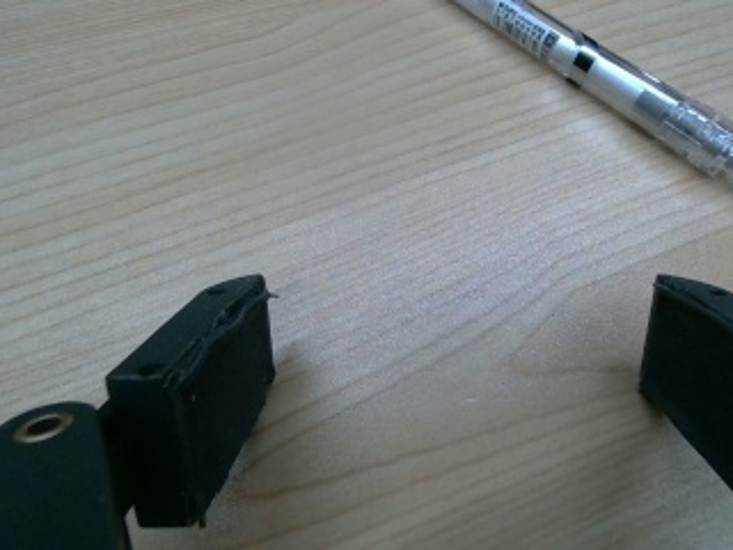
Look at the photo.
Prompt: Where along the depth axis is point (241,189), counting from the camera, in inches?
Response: 5.1 inches.

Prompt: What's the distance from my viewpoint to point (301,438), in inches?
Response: 3.9 inches.

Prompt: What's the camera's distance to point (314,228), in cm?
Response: 12.3 centimeters.

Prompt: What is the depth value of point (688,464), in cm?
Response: 9.1 centimeters.

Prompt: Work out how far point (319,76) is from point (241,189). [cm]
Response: 4.5 centimeters.

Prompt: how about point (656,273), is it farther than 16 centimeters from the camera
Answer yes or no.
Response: No.

